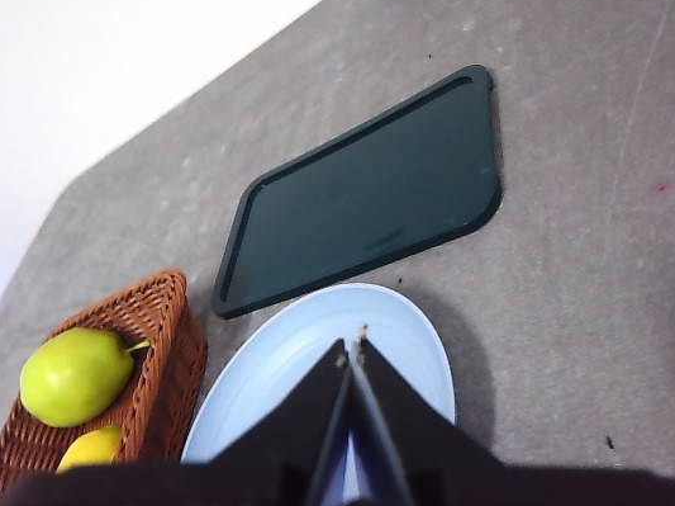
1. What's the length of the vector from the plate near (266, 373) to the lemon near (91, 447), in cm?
13.7 cm
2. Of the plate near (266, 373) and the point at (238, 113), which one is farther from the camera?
the point at (238, 113)
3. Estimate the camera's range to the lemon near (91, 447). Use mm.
414 mm
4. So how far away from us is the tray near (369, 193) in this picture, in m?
0.438 m
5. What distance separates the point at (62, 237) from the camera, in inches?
36.5 in
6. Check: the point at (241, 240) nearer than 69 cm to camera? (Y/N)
Y
